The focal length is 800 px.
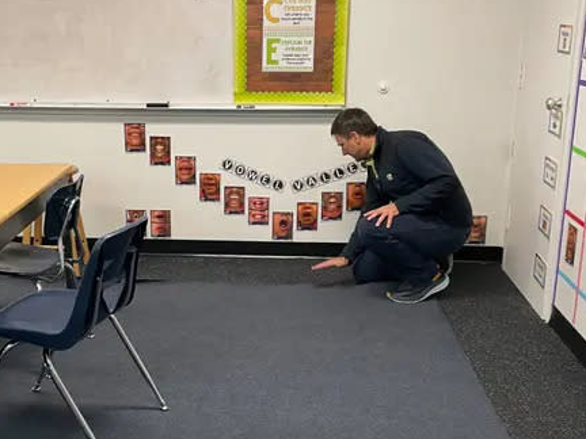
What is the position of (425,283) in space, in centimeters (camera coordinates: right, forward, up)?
(65, 409, -32)

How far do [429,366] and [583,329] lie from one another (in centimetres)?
64

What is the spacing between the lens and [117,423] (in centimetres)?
277

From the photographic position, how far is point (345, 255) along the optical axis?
4243mm

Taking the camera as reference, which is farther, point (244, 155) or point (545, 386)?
point (244, 155)

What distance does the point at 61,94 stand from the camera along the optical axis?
14.5 ft

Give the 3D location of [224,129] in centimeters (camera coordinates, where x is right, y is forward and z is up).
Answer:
(-38, 448, 50)

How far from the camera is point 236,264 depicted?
4.55m

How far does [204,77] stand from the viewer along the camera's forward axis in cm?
440

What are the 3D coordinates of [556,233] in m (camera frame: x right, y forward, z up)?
(1.16, 3.70, -0.06)

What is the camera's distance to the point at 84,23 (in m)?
4.32

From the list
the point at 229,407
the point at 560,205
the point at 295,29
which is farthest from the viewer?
the point at 295,29

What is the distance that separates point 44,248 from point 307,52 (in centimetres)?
178

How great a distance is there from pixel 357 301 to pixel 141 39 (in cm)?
182

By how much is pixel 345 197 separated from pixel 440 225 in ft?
2.27

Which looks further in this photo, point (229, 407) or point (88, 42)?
point (88, 42)

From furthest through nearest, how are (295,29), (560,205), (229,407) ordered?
(295,29) > (560,205) > (229,407)

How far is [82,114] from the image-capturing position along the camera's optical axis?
4.44 meters

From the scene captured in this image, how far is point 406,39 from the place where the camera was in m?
4.37

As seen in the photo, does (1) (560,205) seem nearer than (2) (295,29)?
Yes

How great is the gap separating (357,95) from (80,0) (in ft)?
5.20

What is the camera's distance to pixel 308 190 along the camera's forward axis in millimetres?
4570

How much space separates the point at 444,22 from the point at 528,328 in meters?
1.68
